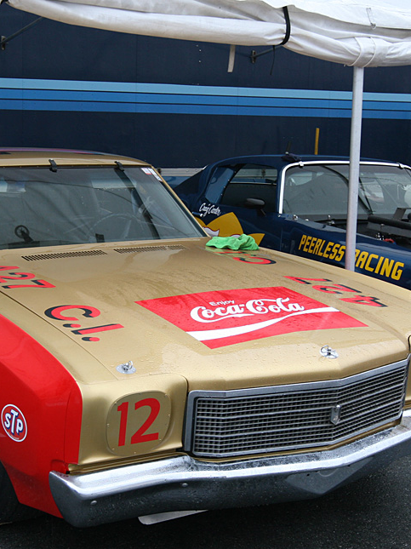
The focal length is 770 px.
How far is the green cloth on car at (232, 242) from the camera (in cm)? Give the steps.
Endpoints: (205, 244), (257, 244)
True size: about 25.2 cm
Size in the image = 257 - 205 = 52 px
Distance from the camera = focal length * true size / size in the image = 770 * 25.2 / 52 = 373.2 cm
